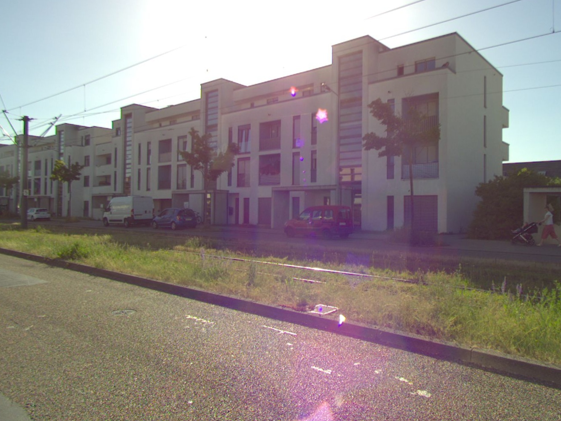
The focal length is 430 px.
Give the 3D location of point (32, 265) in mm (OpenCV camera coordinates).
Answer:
(-6091, 1315, 10857)

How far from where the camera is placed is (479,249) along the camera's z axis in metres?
17.1

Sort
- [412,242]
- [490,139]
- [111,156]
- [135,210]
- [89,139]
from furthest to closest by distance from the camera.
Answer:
[89,139] > [111,156] > [135,210] > [490,139] > [412,242]

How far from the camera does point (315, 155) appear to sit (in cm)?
3191

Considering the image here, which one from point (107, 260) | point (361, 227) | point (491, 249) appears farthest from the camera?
point (361, 227)

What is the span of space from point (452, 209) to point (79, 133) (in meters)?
55.6

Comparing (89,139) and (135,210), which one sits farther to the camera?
(89,139)

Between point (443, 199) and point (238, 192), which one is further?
point (238, 192)

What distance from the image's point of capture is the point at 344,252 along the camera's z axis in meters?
14.7

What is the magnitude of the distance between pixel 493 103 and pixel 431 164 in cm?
1102

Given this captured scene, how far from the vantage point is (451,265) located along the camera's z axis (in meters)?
11.4

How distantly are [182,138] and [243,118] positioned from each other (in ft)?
29.8

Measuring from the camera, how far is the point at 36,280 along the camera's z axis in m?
8.94

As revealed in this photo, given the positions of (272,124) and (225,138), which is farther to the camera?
(225,138)

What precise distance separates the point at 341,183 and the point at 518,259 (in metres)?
17.9

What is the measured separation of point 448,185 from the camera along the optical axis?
25035 mm

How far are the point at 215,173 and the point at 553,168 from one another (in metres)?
58.6

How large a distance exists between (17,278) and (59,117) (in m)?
23.3

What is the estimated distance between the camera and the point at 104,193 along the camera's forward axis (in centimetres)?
5733

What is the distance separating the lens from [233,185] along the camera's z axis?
37961mm

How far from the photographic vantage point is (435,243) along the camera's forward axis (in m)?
18.3

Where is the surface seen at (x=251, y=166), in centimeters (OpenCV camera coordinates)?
(-242, -365, 3643)

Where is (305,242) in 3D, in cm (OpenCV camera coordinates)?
(121, 150, 2031)
